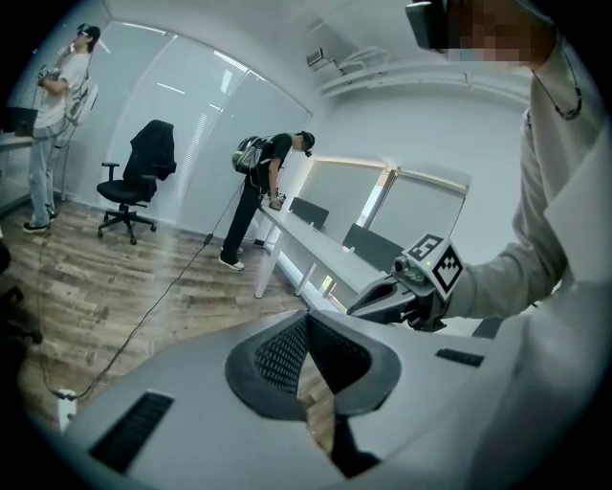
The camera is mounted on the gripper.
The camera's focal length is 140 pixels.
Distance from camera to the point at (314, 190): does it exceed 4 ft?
Yes.
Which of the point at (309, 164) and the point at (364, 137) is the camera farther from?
It would be the point at (309, 164).
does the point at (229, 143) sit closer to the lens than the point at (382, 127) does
No.
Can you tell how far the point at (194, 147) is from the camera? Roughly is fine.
4 ft, roughly.
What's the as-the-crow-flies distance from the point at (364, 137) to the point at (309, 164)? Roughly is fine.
That's roughly 3 ft.
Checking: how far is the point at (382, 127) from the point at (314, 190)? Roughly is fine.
About 4 ft.
